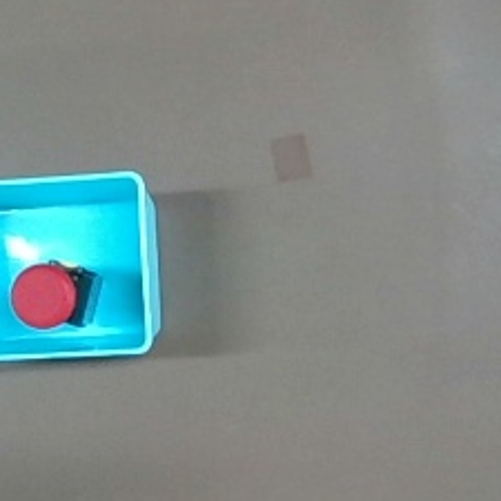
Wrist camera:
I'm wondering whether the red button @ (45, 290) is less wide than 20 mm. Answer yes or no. No.
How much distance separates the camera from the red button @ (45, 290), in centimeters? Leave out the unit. 49.8
